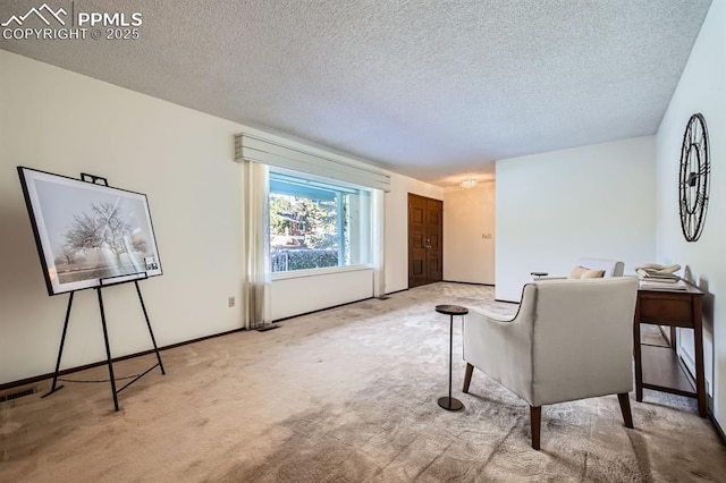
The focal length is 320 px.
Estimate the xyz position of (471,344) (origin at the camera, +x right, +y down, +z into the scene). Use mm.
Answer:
(739, 701, 2209)

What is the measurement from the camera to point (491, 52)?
240cm

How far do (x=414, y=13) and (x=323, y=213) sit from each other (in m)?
3.64

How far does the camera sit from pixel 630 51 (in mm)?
2396

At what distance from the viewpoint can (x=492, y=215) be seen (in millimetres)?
7531

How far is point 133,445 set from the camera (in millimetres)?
1738

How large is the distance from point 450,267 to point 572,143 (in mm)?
4128

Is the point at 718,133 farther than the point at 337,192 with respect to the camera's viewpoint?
No

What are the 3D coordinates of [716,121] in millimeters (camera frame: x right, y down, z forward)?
(2112, -715, 1935)

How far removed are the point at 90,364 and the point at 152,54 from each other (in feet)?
8.52

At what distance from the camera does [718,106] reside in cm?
189

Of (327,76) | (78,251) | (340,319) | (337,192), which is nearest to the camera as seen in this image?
(78,251)

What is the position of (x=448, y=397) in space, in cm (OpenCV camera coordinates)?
(58, 105, 219)

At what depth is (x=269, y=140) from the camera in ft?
13.3

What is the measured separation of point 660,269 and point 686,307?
513mm

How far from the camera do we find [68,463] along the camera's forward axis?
5.22 feet

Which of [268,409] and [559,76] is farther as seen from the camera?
[559,76]

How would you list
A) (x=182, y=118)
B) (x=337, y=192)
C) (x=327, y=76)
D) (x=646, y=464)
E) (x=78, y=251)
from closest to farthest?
(x=646, y=464) < (x=78, y=251) < (x=327, y=76) < (x=182, y=118) < (x=337, y=192)

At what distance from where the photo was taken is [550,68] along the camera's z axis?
263 cm

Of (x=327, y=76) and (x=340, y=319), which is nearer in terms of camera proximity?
(x=327, y=76)

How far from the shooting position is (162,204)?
325cm

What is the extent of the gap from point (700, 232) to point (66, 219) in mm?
4355

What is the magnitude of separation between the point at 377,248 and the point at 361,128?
2525mm
